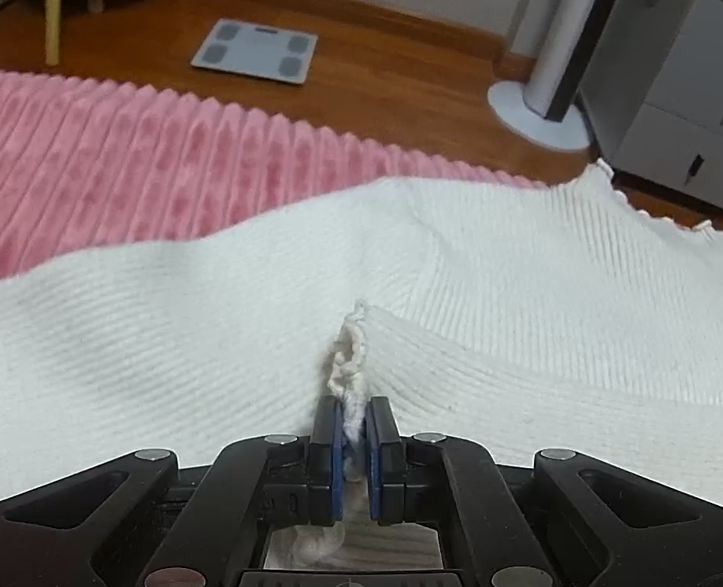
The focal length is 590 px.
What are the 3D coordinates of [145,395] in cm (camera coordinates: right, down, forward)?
(-6.5, 3.1, 16.9)

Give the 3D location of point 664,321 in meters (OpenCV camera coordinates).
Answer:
(0.141, 0.014, 0.249)

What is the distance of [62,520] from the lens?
0.247ft

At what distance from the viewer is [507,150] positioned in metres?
1.255

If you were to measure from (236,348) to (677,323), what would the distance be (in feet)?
0.653

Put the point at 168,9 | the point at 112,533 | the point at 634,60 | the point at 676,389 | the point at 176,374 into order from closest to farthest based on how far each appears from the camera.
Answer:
the point at 112,533, the point at 176,374, the point at 676,389, the point at 634,60, the point at 168,9

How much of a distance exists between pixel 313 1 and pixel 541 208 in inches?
55.80

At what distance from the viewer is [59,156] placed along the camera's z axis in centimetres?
23.6

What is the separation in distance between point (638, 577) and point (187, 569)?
0.178 feet

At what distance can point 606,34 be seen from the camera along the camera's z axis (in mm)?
1262

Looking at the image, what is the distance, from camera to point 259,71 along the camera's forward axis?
1233 millimetres

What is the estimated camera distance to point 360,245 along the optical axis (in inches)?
8.94

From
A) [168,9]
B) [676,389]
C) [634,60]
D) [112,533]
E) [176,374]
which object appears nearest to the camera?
[112,533]

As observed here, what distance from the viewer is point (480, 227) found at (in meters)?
0.261

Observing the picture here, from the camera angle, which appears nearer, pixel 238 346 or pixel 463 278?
pixel 238 346

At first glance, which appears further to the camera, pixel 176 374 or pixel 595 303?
pixel 595 303

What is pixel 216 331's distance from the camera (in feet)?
0.622

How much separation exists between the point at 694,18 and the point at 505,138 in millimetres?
516

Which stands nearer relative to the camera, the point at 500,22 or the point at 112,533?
the point at 112,533

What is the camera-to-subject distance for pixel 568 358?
222mm

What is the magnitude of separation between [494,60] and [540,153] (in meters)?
0.413

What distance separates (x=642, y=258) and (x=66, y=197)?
0.887ft

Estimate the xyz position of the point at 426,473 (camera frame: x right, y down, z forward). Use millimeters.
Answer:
(12, 34, 107)
